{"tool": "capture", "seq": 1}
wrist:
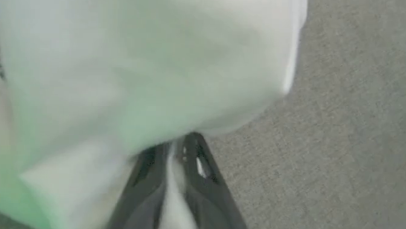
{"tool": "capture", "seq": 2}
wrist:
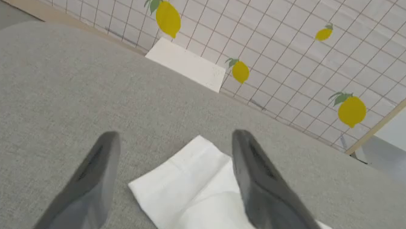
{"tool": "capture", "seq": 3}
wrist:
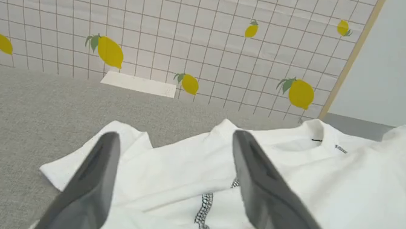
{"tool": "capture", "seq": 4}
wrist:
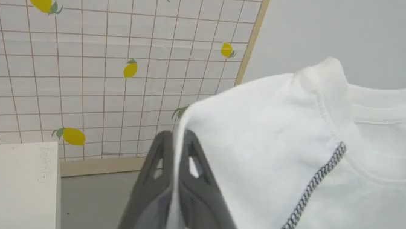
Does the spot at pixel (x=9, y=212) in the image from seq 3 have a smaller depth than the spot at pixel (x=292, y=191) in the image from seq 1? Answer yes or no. no
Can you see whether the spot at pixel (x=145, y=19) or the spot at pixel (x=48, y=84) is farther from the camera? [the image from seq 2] the spot at pixel (x=145, y=19)
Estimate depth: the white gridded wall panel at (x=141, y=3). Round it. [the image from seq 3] 81 cm
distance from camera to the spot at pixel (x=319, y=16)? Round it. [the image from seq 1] 19 cm
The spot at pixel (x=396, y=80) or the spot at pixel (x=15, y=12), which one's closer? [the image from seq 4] the spot at pixel (x=15, y=12)
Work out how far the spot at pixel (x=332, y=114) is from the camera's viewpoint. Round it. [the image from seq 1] 18 cm
